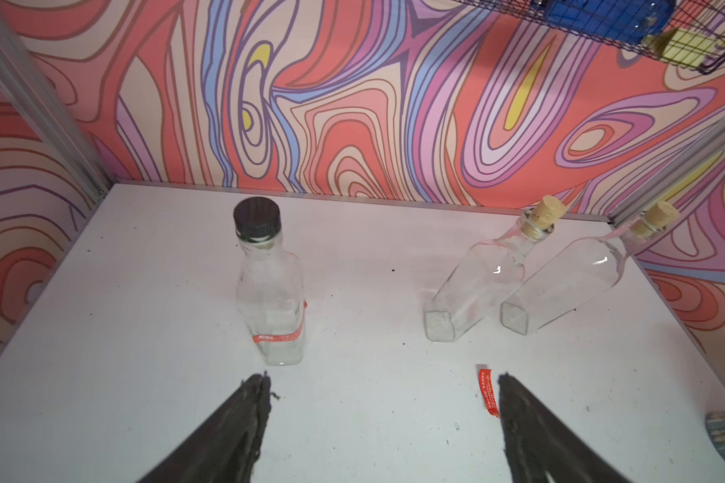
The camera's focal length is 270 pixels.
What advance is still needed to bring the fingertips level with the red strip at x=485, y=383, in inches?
About 8.4 inches.
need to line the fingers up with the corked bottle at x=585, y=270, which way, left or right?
For the corked bottle at x=585, y=270, it's right.
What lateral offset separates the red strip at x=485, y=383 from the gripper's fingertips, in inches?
Close to 6.5 inches to the right.
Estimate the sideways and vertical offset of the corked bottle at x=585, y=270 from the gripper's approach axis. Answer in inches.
It's 10.4 inches to the right and 4.1 inches down in the gripper's frame.
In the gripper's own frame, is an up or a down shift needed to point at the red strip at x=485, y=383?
To aim directly at the red strip at x=485, y=383, the end effector must shift, in its own frame, down.
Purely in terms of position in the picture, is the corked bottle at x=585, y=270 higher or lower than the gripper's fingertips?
The corked bottle at x=585, y=270 is higher in the picture.
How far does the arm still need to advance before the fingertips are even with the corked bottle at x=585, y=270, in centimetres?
22.7 centimetres or so.
